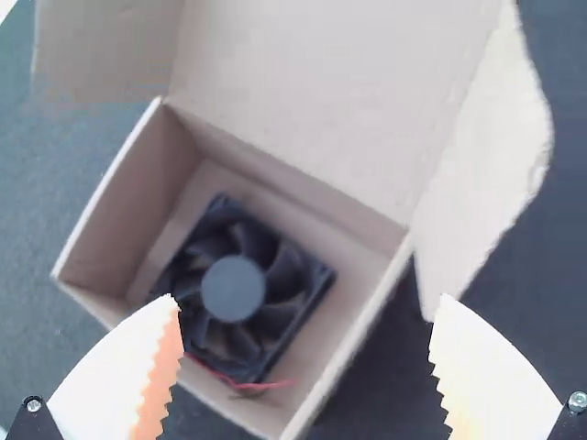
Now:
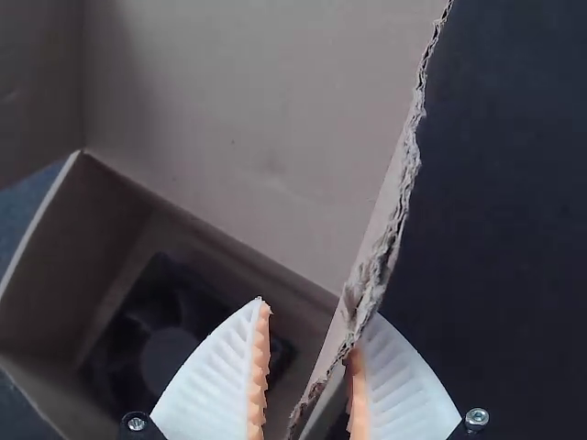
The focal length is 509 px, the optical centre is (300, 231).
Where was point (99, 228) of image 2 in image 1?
[163, 173]
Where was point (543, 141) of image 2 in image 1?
hidden
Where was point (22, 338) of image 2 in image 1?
[91, 274]
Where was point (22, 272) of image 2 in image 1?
[100, 212]
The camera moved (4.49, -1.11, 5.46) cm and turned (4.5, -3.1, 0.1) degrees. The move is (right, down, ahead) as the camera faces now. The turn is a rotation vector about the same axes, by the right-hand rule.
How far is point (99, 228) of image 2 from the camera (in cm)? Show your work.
Match in image 1: (163, 173)
Lens distortion: too large to triangulate
Depth ≈ 27.7 cm
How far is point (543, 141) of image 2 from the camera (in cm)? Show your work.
Match in image 1: hidden, so can't triangulate
Depth ≈ 28.8 cm
